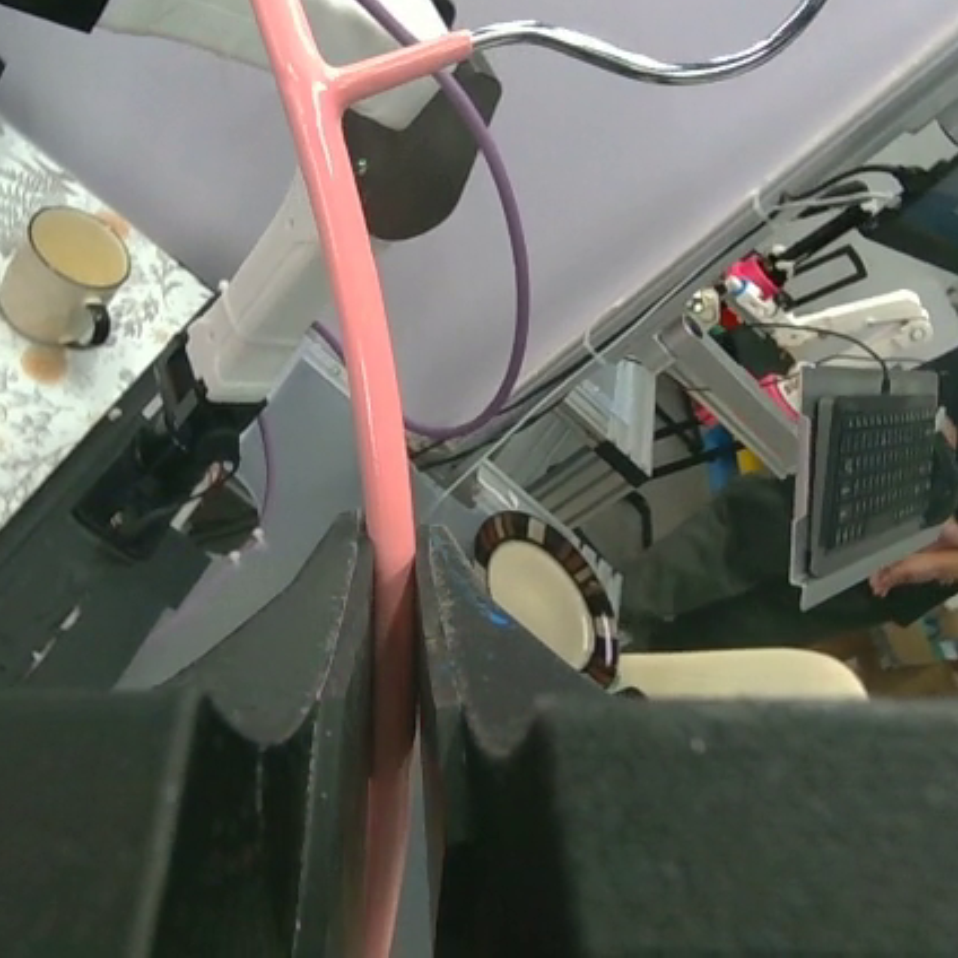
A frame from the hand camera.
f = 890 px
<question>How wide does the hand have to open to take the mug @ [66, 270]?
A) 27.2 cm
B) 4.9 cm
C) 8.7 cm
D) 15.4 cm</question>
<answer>C</answer>
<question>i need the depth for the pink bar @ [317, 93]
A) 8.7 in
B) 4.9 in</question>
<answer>B</answer>
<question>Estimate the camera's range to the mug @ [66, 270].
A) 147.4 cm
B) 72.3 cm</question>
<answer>B</answer>
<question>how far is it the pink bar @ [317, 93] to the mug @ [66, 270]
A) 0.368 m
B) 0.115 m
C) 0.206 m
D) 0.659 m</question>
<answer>D</answer>
